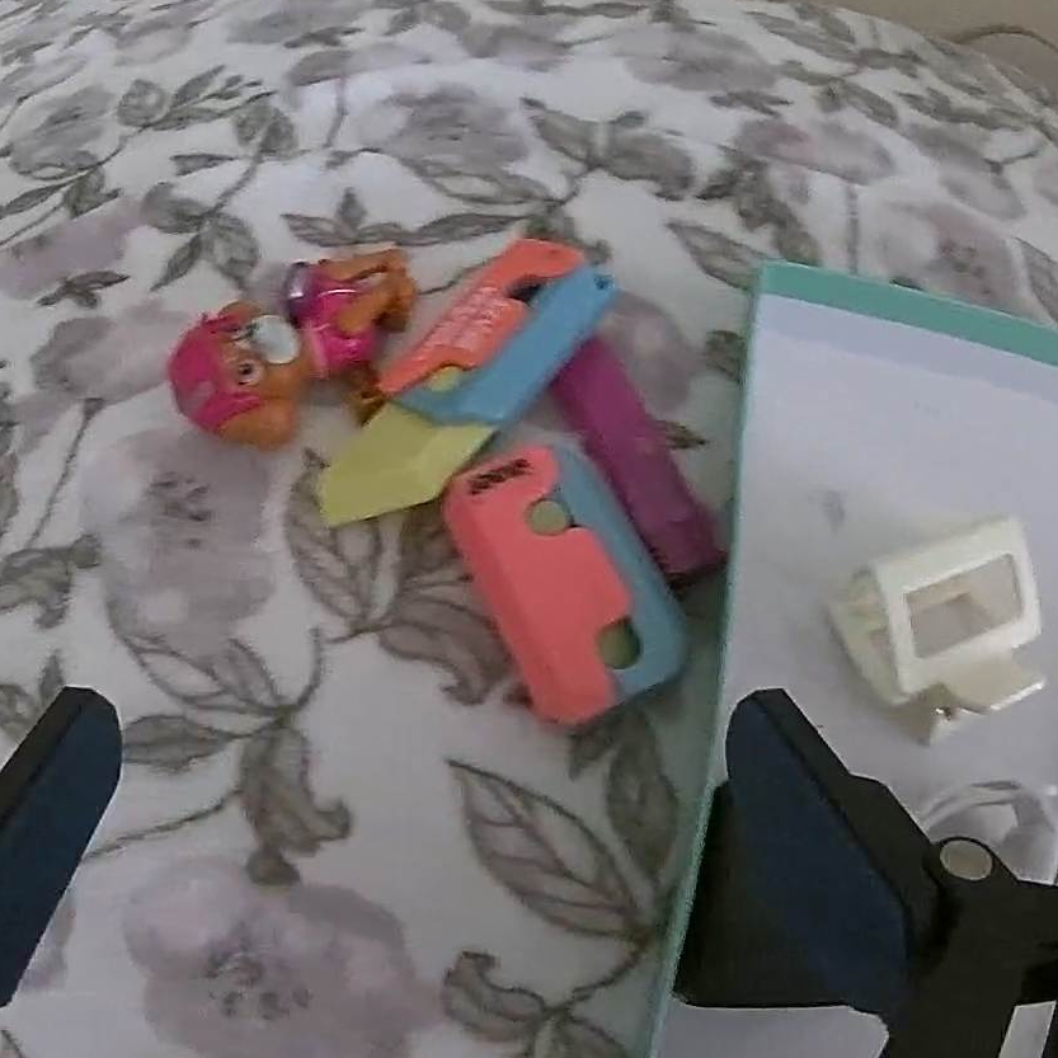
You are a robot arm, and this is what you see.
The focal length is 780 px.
Someone wants to drag the coral-blue toy to the box at (1056, 384). Do they drag it right or left in the picture?
A: right
B: left
Answer:
A: right
Hey, can you tell me if the coral-blue toy is narrower than 6cm?
A: Yes
B: No
Answer:
A: Yes
Vertical direction only, in the image: which way is the box at (1056, 384) from the coral-blue toy, up or down?
A: up
B: down
Answer:
A: up
